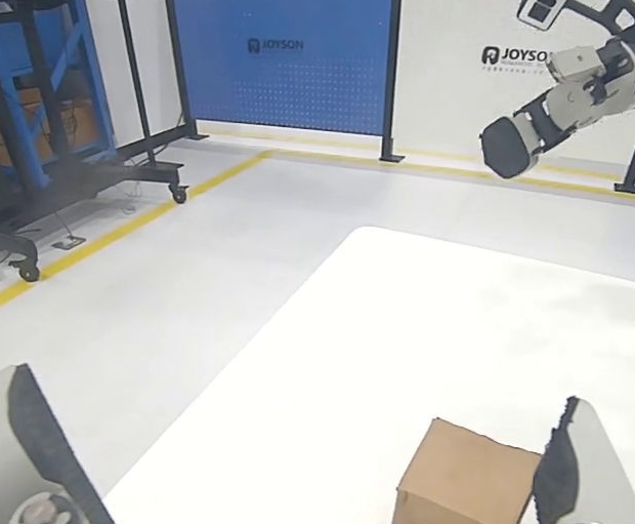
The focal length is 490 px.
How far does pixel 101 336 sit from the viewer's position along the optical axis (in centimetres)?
167.1

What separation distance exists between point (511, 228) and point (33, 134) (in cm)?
244.2

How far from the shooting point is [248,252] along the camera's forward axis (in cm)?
223.0

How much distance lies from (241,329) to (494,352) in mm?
1231

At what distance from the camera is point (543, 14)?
510 millimetres

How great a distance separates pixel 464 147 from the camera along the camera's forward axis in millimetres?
3204

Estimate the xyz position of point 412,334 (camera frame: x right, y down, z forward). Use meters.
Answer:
(0.116, 0.088, 0.598)

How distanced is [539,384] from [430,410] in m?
0.135

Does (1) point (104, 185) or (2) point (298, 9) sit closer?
(1) point (104, 185)

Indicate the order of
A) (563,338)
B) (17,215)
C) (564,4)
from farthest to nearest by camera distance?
(17,215) → (563,338) → (564,4)

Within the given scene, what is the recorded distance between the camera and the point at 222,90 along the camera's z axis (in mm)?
3741

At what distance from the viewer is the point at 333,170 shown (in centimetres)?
322.1

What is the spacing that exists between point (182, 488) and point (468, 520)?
236 mm

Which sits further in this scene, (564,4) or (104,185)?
(104,185)

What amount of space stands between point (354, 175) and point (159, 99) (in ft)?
4.996

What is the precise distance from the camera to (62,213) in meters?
2.657

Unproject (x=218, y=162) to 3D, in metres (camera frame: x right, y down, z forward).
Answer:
(-0.639, -0.626, 3.390)

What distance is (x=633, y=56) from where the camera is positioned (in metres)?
0.454

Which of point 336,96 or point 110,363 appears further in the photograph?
point 336,96

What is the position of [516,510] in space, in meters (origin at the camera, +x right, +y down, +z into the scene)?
(0.122, 0.147, 0.271)

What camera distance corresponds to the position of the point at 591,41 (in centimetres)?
270.9

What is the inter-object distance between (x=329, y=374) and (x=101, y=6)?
317.5 cm

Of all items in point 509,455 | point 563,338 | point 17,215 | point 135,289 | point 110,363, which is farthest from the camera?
point 17,215
